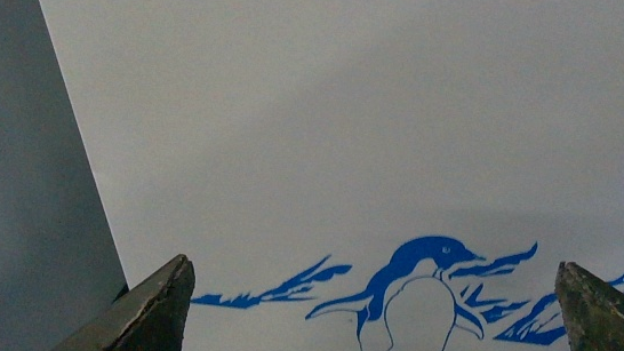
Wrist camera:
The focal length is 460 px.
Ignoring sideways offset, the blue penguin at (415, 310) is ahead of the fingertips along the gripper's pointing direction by 11.2 centimeters.
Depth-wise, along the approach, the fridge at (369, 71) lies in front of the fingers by 12.3 centimeters.
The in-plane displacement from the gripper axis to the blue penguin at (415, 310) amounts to 3.9 centimeters to the right and 12.7 centimeters down.
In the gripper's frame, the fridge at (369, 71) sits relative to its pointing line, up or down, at 0.9 centimeters up.
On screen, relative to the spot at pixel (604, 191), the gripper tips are lower.
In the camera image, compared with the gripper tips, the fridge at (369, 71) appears higher.
